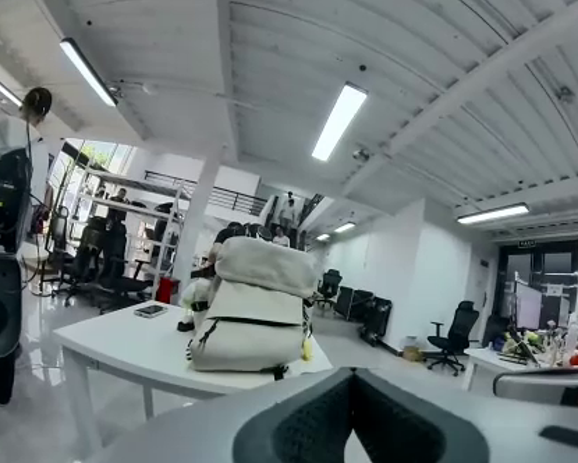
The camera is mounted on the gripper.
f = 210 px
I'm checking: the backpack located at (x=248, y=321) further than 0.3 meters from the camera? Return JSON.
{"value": true}
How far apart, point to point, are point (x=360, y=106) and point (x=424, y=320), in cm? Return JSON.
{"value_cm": 327.7}
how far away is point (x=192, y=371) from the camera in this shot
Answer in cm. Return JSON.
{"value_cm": 43.6}
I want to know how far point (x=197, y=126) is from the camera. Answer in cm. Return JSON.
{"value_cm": 322.9}
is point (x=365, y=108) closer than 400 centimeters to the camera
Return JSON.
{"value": true}
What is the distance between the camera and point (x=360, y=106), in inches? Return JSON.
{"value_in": 62.4}
